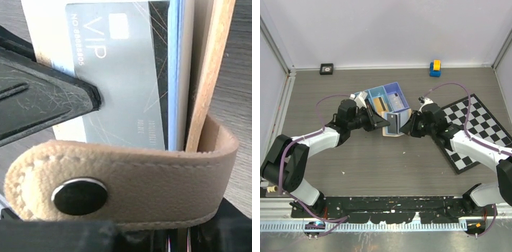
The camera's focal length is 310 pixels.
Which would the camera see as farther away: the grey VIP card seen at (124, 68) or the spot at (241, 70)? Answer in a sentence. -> The spot at (241, 70), it's more distant.
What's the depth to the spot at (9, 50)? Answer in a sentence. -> That's 183 millimeters.
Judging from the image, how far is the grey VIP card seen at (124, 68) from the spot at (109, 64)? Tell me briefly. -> approx 9 millimeters
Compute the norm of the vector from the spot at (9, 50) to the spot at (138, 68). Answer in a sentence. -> They're about 79 millimeters apart.
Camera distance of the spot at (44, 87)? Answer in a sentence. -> The depth is 169 millimeters.
